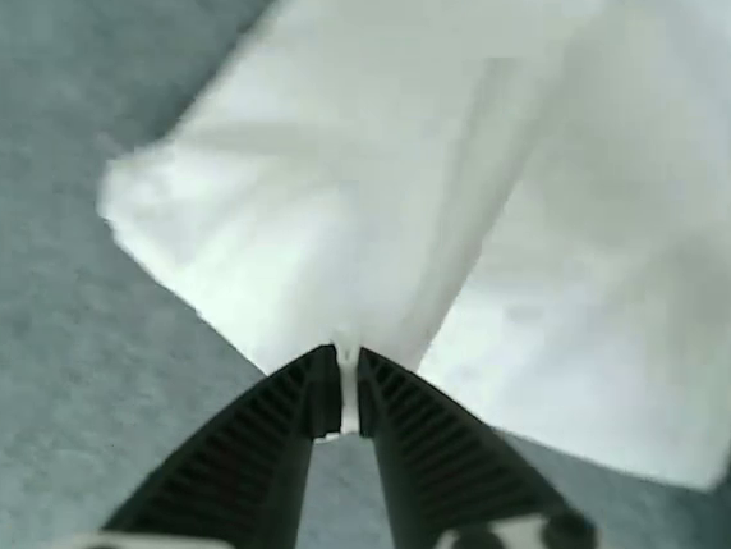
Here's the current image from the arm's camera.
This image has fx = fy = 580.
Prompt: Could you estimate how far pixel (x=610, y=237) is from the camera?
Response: 8.6 in

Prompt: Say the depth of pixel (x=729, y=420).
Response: 9.0 in

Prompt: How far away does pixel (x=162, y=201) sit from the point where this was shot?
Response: 9.4 in

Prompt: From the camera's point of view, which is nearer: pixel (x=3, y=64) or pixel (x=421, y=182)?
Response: pixel (x=421, y=182)

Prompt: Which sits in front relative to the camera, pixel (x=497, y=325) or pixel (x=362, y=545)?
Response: pixel (x=497, y=325)

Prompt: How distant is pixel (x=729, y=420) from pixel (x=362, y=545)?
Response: 6.6 in

